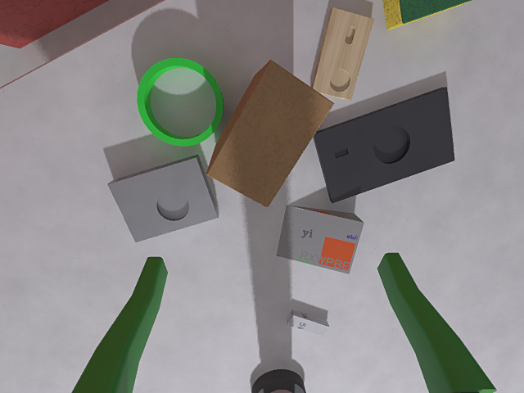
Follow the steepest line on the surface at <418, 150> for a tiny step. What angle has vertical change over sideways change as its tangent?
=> about 0 degrees
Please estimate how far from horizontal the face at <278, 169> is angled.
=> about 0 degrees
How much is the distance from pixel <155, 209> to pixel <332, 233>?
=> about 8.9 inches
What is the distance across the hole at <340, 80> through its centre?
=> about 1.0 inches
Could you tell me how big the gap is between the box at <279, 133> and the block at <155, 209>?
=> about 1.0 inches
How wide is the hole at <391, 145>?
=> about 1.9 inches
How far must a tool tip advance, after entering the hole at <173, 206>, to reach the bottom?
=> about 0.2 inches
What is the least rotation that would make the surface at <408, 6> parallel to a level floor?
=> about 1 degree
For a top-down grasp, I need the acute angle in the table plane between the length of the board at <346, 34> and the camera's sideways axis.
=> about 78 degrees
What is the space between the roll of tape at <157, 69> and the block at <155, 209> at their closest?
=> about 0.6 inches
